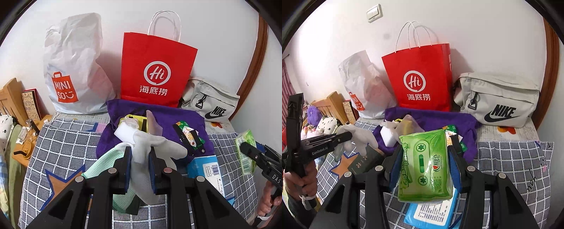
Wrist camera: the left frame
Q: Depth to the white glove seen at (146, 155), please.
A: around 9.6 cm
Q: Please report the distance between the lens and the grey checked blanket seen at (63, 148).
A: around 25.9 cm
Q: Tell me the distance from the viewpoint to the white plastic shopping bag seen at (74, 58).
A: around 19.1 cm
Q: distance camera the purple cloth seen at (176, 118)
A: around 40.7 cm
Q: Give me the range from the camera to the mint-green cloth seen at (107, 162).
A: around 9.9 cm
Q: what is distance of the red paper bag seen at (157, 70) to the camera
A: around 30.4 cm
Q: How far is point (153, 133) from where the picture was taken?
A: around 30.3 cm
